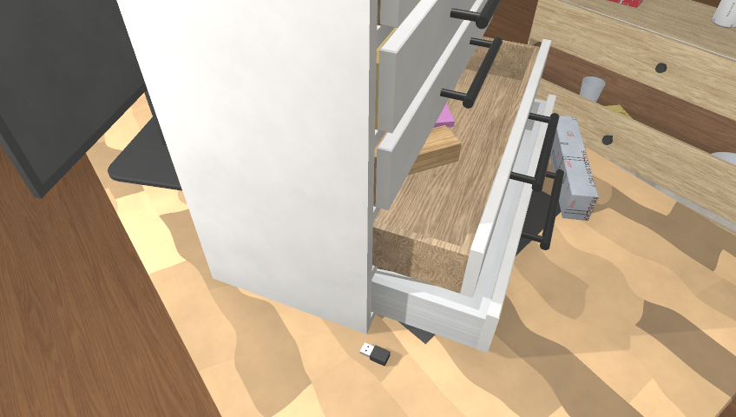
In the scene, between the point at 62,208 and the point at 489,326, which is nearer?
the point at 489,326

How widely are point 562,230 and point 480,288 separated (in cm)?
16.7

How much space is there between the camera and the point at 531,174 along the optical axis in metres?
0.614

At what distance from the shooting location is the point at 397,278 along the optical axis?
0.578 meters

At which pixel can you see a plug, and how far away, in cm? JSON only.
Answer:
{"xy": [375, 354], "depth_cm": 51.6}

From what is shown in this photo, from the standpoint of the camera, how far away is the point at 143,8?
14.11 inches

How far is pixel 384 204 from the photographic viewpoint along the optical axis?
425 millimetres

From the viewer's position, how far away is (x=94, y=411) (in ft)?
4.417

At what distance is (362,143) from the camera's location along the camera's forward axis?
36.3 centimetres

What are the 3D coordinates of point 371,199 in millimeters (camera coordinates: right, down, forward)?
(2, -7, 409)

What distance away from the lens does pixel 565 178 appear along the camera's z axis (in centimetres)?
67.4

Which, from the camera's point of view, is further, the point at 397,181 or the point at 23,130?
the point at 23,130

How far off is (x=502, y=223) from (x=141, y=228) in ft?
1.550

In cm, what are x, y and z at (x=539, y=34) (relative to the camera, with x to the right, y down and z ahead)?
(55.2, -56.0, 160.1)

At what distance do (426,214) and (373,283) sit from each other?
9.5 cm

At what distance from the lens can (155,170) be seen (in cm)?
72.0

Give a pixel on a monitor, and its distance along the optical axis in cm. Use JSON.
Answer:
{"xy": [72, 92], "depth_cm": 52.0}

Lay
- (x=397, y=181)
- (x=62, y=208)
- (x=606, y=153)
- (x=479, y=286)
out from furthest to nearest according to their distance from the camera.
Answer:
(x=62, y=208), (x=606, y=153), (x=479, y=286), (x=397, y=181)

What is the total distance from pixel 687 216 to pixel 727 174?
0.684 m

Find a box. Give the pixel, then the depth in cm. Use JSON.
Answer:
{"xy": [575, 171], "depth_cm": 67.2}
